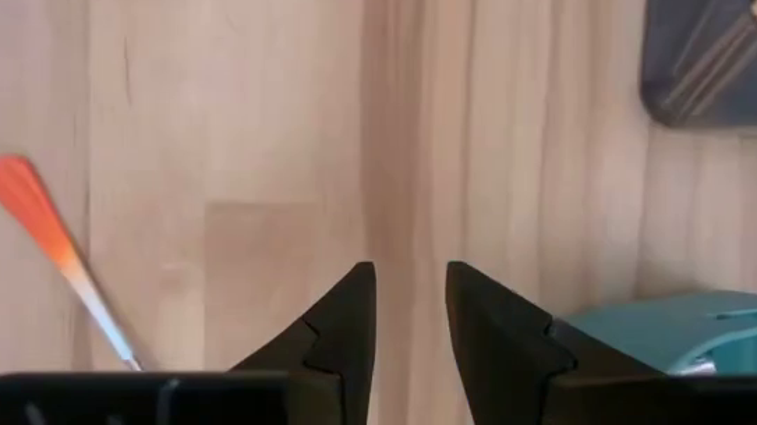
> Move the end effector until it points at the teal bin @ (710, 332) — how far in each direction, sideways and vertical (mm)?
103 mm right, then 40 mm down
> Tell me the along-axis distance from the gripper's tips to the teal bin @ (710, 332). Use mm.
31 mm
> I need to line up with the orange-handled utensil @ (13, 183). How far sideways (mm)?
155 mm left
